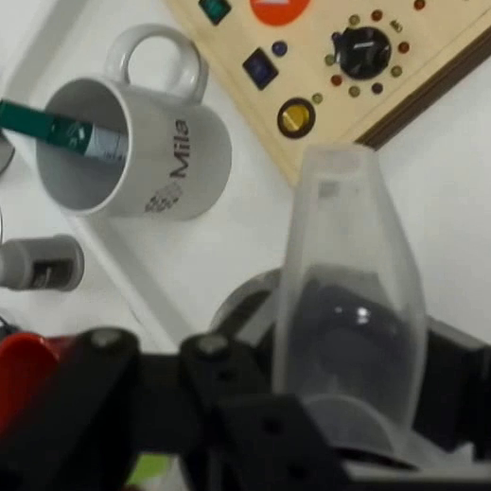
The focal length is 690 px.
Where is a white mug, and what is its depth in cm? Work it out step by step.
Pixel: (166, 184)
Endpoints: (133, 27), (133, 215)
Apparent size = 215 - 27 = 188 px
True size ≈ 11.0 cm
Depth = focal length × true size / apparent size = 690 × 11.0 / 188 = 40.4 cm
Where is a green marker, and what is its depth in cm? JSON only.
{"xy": [99, 143], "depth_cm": 42.1}
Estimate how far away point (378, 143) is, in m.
0.39
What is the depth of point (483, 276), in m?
0.35
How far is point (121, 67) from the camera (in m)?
0.41
